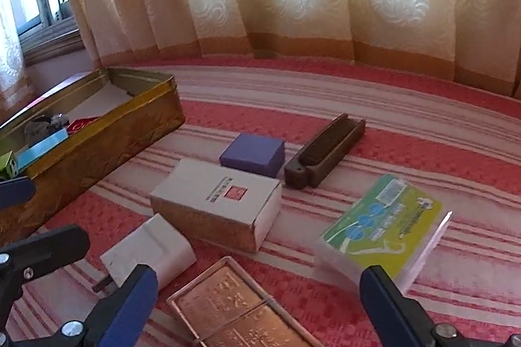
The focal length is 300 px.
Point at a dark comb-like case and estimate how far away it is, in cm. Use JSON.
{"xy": [326, 150], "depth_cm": 22.2}
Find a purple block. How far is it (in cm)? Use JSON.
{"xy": [254, 156], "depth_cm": 21.4}
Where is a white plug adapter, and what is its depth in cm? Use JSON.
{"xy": [148, 250], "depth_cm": 15.6}
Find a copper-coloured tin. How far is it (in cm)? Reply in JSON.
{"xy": [249, 330], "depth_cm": 12.0}
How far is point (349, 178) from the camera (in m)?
0.21
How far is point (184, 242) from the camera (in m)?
0.16
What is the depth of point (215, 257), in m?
0.17
